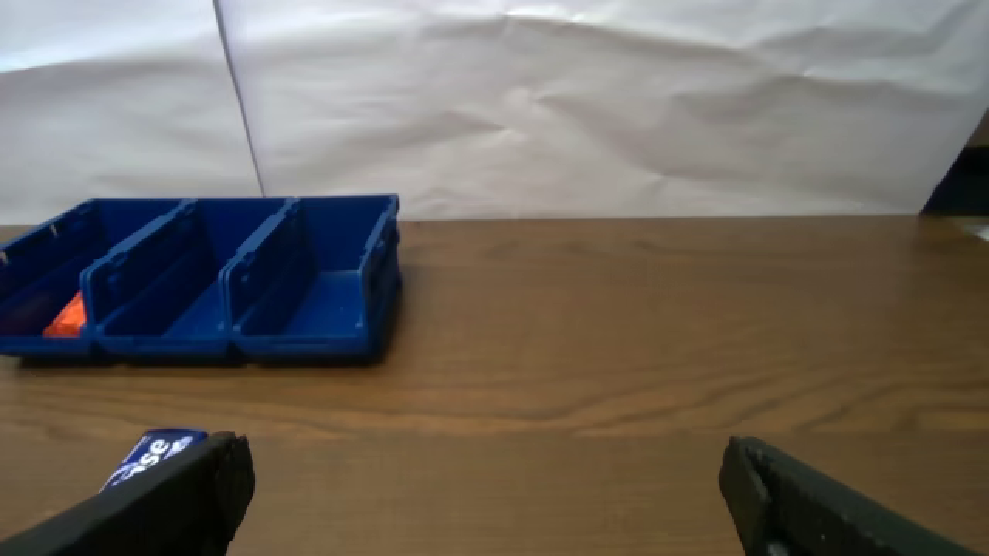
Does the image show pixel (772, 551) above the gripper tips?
no
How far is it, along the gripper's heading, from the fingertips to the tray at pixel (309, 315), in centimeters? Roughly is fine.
30
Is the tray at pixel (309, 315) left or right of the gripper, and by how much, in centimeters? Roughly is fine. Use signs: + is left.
16
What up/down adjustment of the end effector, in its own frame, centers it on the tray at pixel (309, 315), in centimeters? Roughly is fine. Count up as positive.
-16
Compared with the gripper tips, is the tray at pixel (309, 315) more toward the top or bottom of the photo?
top
